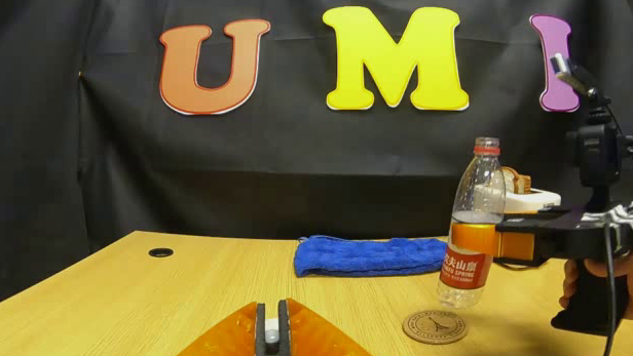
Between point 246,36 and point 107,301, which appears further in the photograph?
point 246,36

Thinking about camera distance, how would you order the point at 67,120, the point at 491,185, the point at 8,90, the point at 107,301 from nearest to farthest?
1. the point at 491,185
2. the point at 107,301
3. the point at 8,90
4. the point at 67,120

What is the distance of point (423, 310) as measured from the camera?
0.439m

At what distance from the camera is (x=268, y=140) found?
764mm

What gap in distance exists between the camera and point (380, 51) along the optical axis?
0.737 metres

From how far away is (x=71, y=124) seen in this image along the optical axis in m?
0.705

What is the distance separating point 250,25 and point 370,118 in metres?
0.423

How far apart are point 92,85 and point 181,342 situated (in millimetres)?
815

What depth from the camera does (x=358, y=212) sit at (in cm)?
76.9

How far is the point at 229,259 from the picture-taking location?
0.635 metres

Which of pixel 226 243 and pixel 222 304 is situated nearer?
pixel 222 304

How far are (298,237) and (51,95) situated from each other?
0.783 m

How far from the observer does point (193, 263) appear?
1.947 feet

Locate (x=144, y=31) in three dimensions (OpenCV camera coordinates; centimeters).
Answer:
(-48.1, -48.4, 76.0)

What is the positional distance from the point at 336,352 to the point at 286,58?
78.1 cm

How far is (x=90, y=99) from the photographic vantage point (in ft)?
2.455

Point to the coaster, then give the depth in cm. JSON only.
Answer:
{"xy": [435, 326], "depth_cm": 38.2}

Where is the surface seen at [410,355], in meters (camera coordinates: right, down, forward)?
(0.118, 0.237, 0.325)
